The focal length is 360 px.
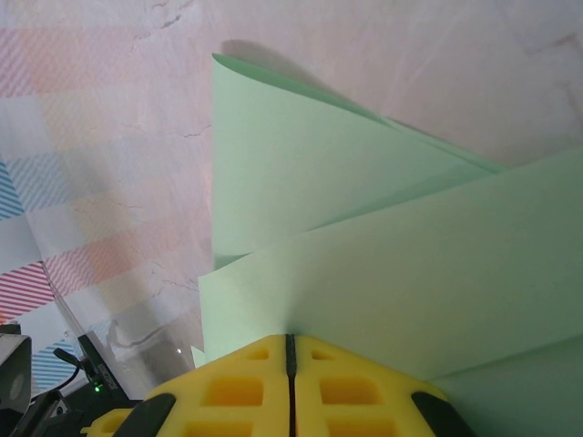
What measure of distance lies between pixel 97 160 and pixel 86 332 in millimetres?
363

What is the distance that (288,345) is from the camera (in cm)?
8.2

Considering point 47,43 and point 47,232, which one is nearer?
point 47,43

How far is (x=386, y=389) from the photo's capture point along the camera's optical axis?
0.063 m

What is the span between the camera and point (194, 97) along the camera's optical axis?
0.090m

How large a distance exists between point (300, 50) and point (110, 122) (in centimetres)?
10.5

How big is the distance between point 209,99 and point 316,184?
0.037m

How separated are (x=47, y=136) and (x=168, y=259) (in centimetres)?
15.3

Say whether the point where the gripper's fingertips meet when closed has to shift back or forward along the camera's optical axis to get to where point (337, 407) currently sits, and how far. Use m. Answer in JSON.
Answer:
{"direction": "back", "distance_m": 0.035}

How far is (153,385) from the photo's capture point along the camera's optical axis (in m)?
0.251

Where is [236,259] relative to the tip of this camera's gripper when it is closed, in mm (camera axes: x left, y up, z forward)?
(15, 24, 6)

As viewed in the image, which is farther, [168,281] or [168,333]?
[168,333]

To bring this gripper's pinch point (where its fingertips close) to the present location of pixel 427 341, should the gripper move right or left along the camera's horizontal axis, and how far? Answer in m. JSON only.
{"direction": "right", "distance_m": 0.023}

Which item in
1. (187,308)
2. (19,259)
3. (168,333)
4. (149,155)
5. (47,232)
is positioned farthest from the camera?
(19,259)

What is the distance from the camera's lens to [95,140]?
160 mm

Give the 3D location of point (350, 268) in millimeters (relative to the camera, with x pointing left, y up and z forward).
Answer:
(-12, -9, 69)

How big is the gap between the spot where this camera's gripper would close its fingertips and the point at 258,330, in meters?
0.014

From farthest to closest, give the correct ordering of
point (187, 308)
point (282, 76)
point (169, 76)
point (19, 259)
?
point (19, 259) > point (187, 308) > point (169, 76) > point (282, 76)

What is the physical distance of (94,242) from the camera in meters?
0.234

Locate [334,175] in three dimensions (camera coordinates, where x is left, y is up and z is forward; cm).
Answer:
(-0.9, 0.8, 6.4)

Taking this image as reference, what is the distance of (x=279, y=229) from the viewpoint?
0.080m

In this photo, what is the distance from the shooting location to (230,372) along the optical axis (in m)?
0.070

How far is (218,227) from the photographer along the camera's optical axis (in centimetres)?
10.1

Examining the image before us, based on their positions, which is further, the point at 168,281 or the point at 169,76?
the point at 168,281

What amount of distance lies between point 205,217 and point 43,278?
2.124 feet

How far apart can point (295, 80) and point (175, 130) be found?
5.1 cm

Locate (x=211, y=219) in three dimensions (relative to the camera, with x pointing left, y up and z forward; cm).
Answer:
(2.2, 0.0, 10.4)
